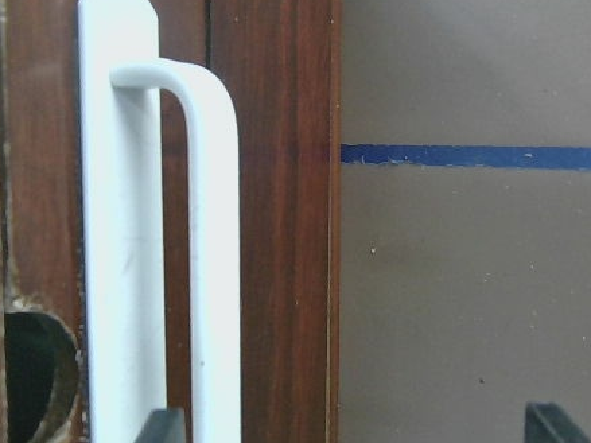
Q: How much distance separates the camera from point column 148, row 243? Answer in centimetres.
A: 17.8 cm.
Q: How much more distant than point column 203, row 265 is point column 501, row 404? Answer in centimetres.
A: 13.5 cm.
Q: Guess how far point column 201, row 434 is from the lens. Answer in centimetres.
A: 16.0 cm.
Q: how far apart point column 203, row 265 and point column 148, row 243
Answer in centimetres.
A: 3.1 cm.
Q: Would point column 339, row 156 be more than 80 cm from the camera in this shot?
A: No.
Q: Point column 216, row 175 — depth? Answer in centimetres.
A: 15.3 cm.
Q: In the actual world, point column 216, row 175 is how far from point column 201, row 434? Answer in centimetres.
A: 6.5 cm.
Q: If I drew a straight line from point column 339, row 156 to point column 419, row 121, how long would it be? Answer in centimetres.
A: 4.3 cm.
